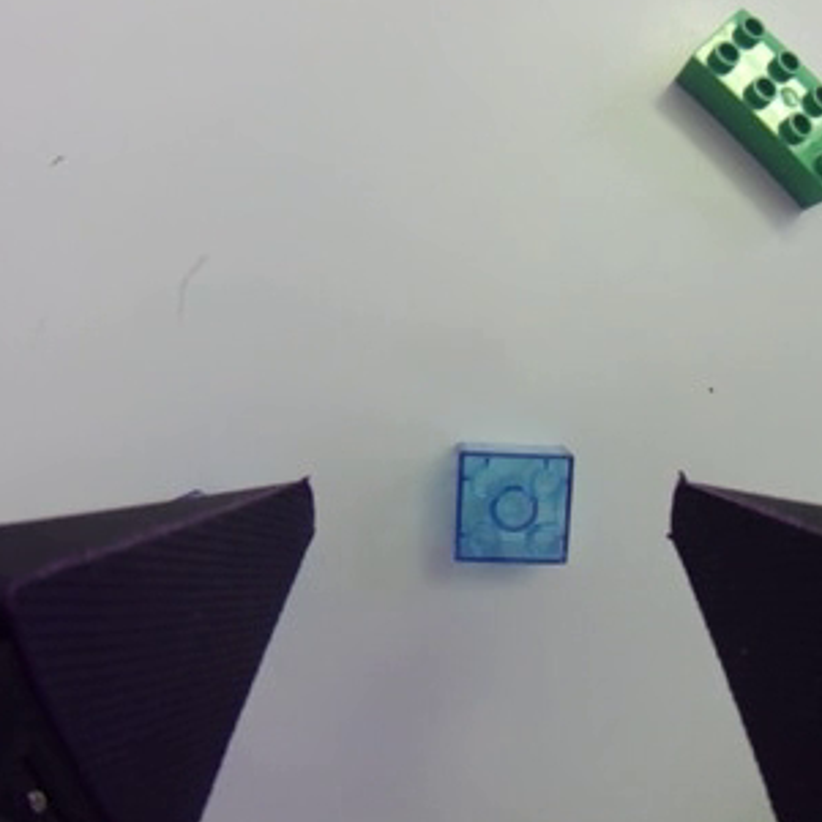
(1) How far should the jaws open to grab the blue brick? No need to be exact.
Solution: 3 cm.
